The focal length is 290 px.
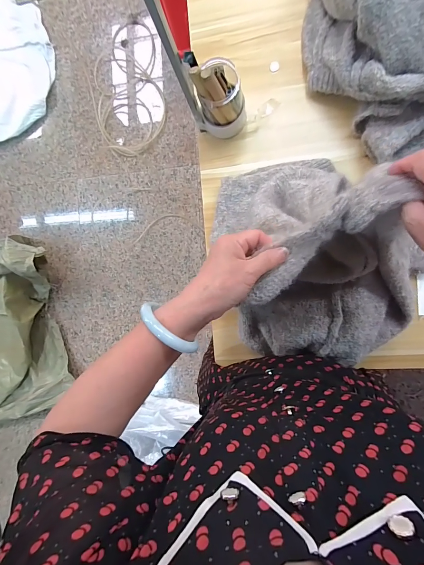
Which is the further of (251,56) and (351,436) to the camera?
(251,56)

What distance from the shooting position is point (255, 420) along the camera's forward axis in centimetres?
25.7

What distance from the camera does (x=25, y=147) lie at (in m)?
1.457

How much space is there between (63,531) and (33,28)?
1.988 metres

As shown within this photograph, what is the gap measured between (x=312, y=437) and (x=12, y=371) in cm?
165.5

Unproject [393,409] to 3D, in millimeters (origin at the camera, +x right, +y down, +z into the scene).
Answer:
(151, 106, 242)

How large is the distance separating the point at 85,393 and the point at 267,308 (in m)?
0.323

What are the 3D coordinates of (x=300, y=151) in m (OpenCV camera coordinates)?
(0.170, -0.253, 0.561)

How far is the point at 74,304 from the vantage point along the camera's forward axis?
144.9 centimetres

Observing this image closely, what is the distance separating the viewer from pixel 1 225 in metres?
1.488

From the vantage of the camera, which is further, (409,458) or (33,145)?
(33,145)

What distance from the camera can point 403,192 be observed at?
10.60 inches

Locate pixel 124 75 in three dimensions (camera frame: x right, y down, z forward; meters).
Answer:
(-0.395, -0.936, 1.315)

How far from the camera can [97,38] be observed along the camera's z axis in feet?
4.388

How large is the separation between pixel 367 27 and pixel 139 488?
640mm

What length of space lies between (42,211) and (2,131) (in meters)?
0.433

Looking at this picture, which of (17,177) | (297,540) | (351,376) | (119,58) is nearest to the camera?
(297,540)

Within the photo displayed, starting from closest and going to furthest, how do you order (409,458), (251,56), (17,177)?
(409,458), (251,56), (17,177)

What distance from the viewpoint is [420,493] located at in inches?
7.16

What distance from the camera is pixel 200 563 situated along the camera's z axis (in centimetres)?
15.5

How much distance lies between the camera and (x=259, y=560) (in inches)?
5.80

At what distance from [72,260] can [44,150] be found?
1.836ft
